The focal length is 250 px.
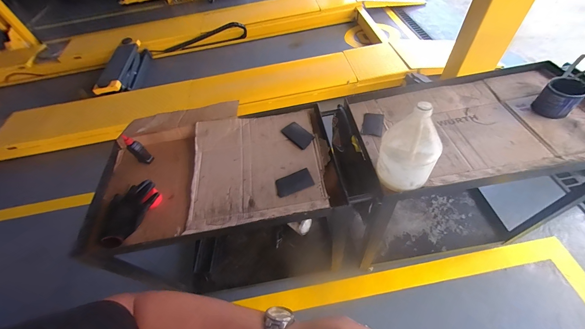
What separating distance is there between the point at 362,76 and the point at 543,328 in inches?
70.34

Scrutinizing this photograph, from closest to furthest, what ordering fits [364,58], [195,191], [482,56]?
[195,191], [482,56], [364,58]

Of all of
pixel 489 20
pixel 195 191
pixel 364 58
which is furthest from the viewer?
pixel 364 58

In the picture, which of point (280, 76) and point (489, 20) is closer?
point (489, 20)

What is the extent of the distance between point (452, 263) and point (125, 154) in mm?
1629

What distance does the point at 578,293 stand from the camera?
117.0 cm

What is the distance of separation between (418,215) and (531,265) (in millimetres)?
544

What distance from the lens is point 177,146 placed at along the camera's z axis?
973mm

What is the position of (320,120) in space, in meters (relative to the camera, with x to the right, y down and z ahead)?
(0.104, -0.165, 0.929)

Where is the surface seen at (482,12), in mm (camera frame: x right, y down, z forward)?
(880, -703, 1151)

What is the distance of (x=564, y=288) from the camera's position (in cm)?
117.9

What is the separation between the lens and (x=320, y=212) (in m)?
0.704

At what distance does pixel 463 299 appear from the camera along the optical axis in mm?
1206

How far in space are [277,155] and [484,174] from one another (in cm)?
62.7

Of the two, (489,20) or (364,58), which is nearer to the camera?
(489,20)

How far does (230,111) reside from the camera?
3.315 ft

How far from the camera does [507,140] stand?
805 mm

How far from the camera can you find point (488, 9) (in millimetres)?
1131

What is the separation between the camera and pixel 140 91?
2387mm

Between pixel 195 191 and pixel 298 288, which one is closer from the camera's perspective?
pixel 195 191

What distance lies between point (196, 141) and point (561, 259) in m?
1.796

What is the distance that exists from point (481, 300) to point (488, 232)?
0.341 metres

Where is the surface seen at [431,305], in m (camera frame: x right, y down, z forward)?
(0.682, 0.693, 1.219)
